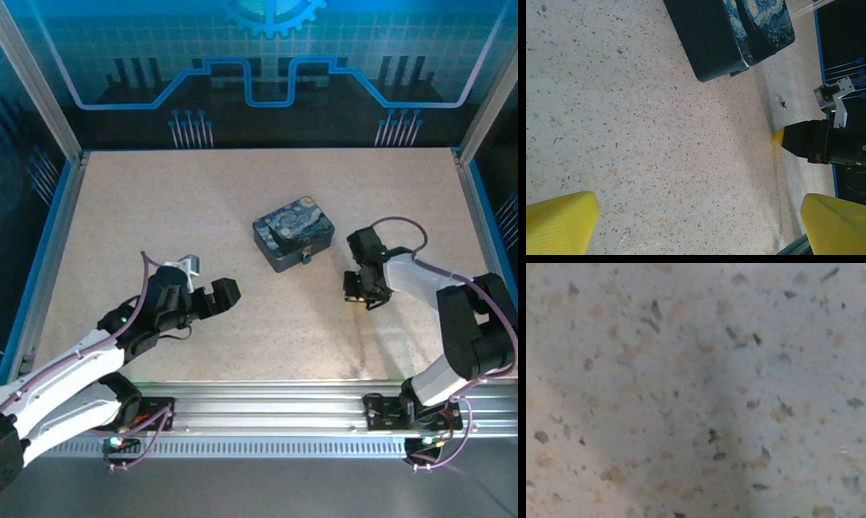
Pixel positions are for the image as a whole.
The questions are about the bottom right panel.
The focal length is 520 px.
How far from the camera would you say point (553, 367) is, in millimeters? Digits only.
90

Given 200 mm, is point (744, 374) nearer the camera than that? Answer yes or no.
Yes.

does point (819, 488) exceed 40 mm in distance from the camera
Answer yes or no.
Yes.

